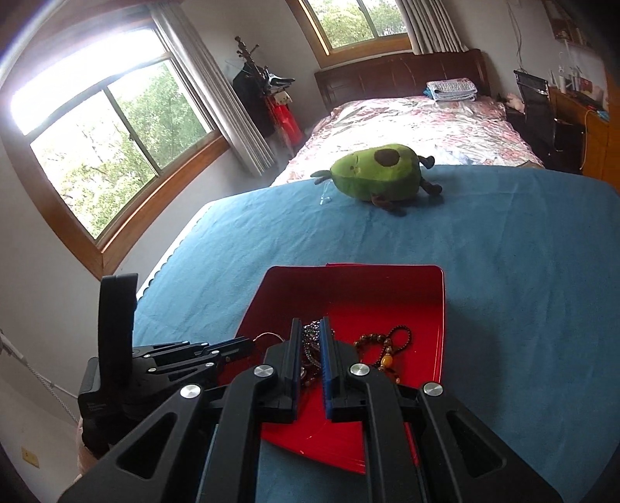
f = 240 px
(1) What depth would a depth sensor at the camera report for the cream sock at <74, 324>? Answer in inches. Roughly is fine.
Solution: not visible
